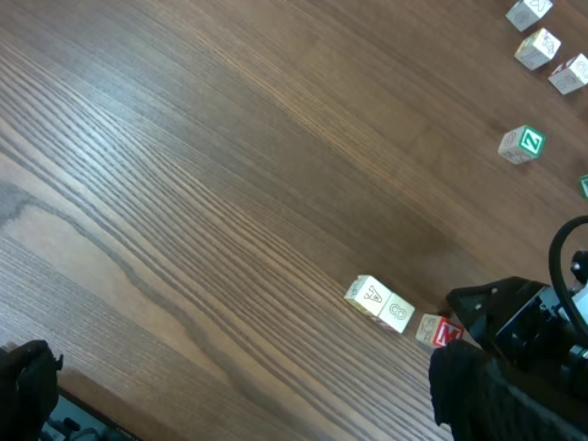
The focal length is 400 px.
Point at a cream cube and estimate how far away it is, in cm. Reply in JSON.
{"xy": [573, 74], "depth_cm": 48.7}
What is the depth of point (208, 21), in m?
0.435
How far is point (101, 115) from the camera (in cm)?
39.9
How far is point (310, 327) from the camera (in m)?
0.408
